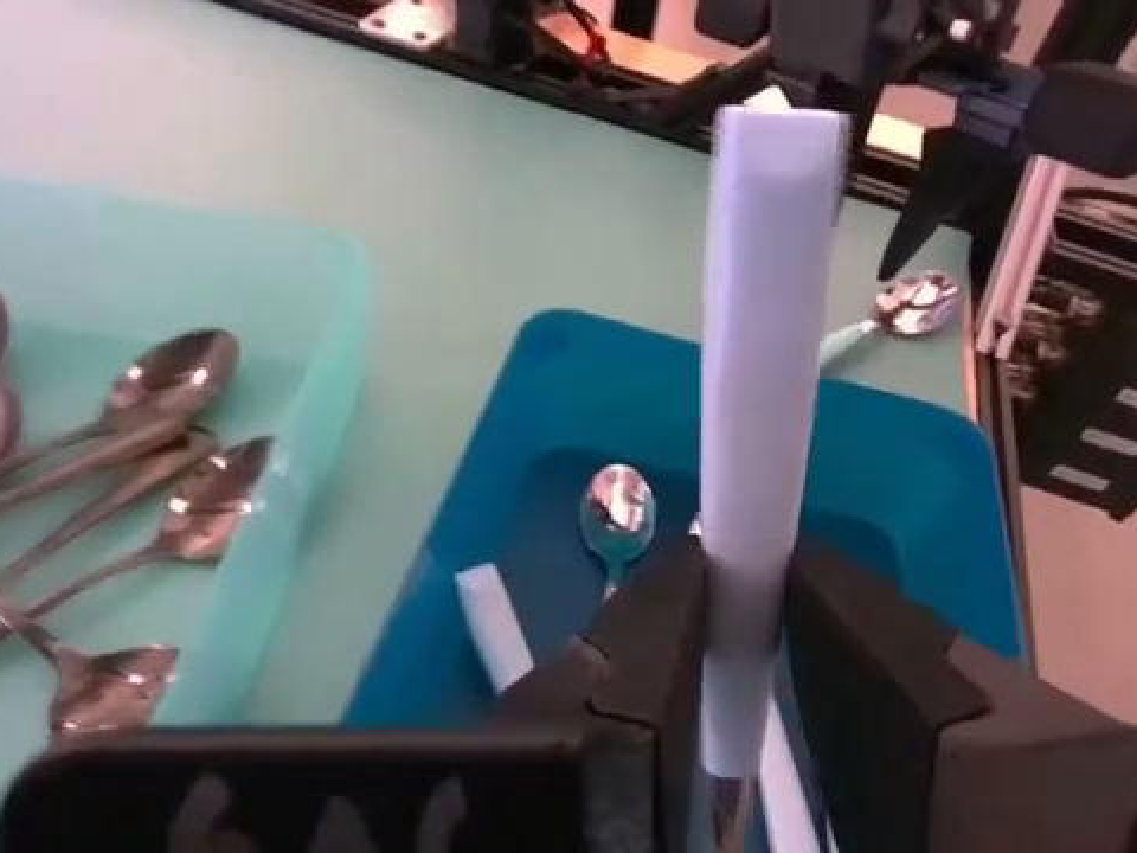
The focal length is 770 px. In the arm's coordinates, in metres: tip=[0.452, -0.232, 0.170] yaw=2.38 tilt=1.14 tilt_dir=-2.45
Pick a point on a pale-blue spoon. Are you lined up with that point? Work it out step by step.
Pale-blue spoon: pixel (761, 403)
Spot straight below the gripper: (745, 568)
Gap right in the picture ≈ -0.008 m, after correcting for the viewing angle (in raw pixels, the point is right of the landing spot)
Gap up in the picture ≈ -0.001 m
Picture right, in the arm's axes = (cos(yaw), sin(yaw)) = (cos(2.38), sin(2.38)) = (-0.724, 0.690)
Picture up, in the arm's axes = (-sin(yaw), cos(yaw)) = (-0.690, -0.724)
Move = gap right × picture right + gap up × picture up = -0.008 × (-0.724, 0.690) + (-0.001) × (-0.690, -0.724) = (0.006, -0.005) m
Target = tip + move = (0.452, -0.232) + (0.006, -0.005) = (0.458, -0.237) m
Length of the move = √(0.006² + (-0.005)²) = 0.008 m
Lined up (within 0.02 m)? 0.008 < 0.02, so yes
